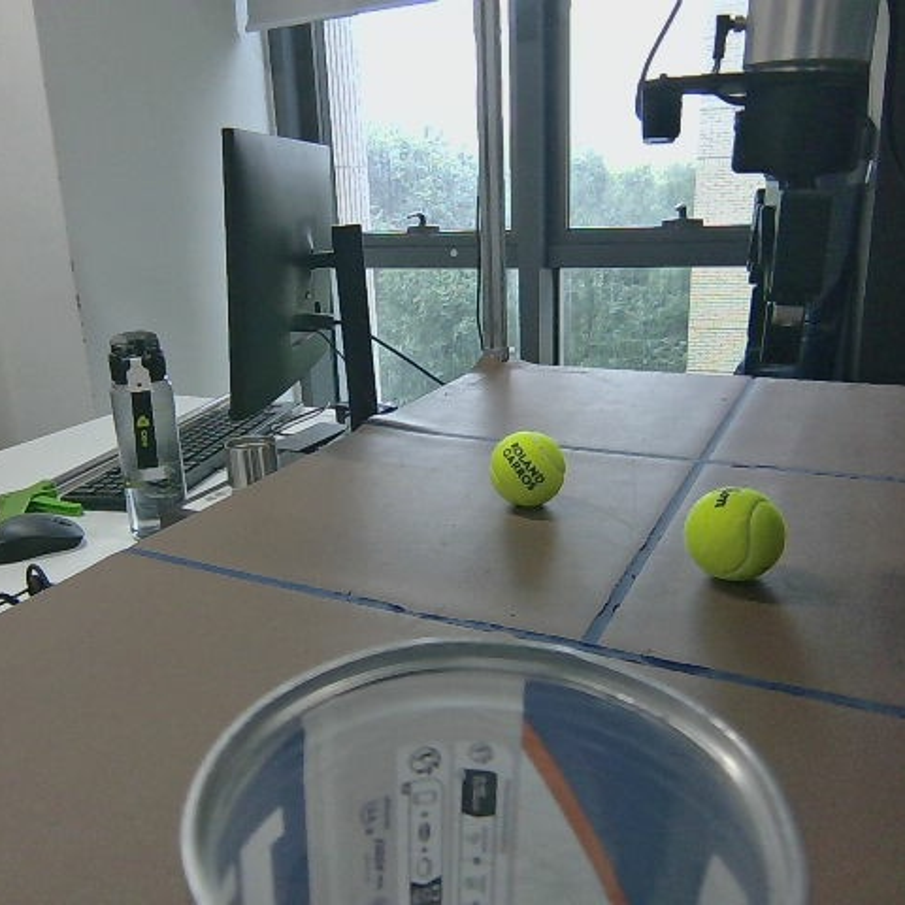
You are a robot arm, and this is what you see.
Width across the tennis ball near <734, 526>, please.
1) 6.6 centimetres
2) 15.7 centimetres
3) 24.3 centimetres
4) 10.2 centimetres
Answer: 1
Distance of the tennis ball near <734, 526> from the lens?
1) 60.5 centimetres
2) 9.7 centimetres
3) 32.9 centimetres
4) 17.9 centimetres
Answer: 1
